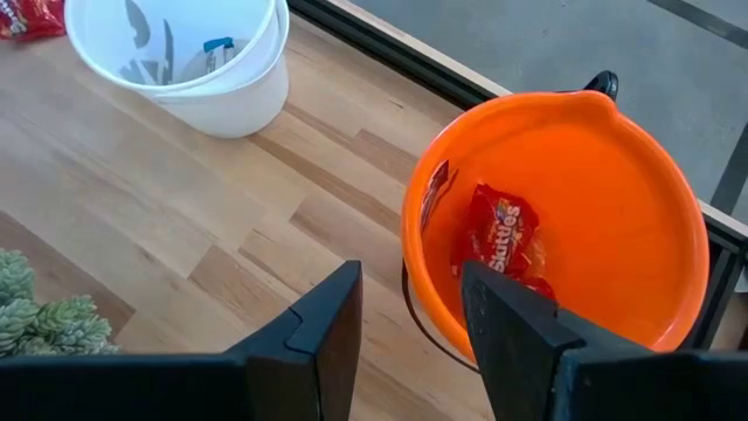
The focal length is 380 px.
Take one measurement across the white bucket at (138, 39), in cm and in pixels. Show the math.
True span ~ 13.0 cm
Edges: (75, 48), (274, 48)
Span in the image = 274 - 75 = 199 px
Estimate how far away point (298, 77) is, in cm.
38.0
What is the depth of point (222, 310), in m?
0.325
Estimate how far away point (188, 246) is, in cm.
33.8
